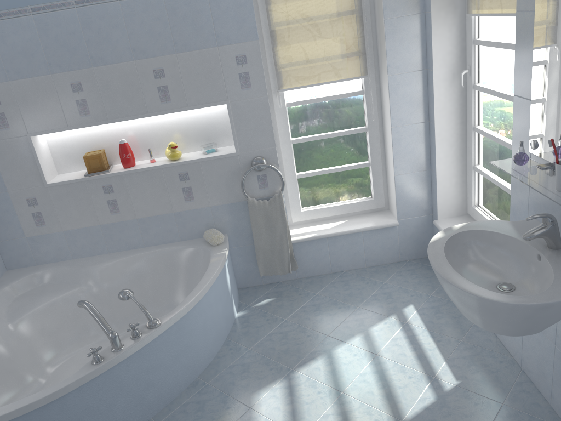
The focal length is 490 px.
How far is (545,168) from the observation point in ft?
6.06

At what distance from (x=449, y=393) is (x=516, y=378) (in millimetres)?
344

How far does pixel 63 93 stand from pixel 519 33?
2488 mm

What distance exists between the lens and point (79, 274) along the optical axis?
10.6 ft

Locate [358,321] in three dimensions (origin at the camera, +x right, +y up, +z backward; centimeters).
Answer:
(48, -68, -297)

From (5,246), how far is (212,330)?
5.28ft

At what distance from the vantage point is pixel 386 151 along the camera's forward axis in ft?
11.1

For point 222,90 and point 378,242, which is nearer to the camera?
point 222,90

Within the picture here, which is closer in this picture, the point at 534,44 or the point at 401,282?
the point at 534,44

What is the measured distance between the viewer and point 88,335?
10.3 feet

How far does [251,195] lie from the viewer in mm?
3281

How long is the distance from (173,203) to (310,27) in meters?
1.45

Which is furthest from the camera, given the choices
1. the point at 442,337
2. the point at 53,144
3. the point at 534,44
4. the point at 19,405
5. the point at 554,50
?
the point at 53,144

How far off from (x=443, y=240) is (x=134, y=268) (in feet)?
6.89

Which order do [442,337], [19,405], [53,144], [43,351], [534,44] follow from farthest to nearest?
[53,144], [43,351], [442,337], [19,405], [534,44]

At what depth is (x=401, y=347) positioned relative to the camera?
8.85ft

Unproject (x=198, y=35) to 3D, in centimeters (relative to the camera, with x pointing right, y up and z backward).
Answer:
(-49, 104, -288)

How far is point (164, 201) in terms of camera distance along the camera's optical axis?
326cm

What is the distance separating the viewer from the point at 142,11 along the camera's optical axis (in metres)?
2.82

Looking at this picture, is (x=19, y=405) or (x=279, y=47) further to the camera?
(x=279, y=47)

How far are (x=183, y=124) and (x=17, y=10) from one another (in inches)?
44.6

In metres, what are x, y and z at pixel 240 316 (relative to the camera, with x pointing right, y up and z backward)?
(-0.26, -0.70, -3.22)

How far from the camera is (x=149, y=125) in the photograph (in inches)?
128
